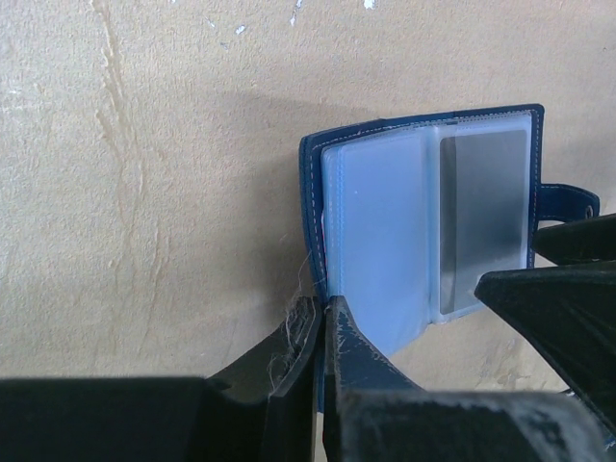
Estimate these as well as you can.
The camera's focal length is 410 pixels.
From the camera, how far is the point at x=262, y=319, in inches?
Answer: The depth is 6.8 in.
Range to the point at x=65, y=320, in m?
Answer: 0.147 m from the camera.
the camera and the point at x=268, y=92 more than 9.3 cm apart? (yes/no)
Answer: Yes
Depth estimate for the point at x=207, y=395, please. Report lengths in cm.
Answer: 3.6 cm, roughly.
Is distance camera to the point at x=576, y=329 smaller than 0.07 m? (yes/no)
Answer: No
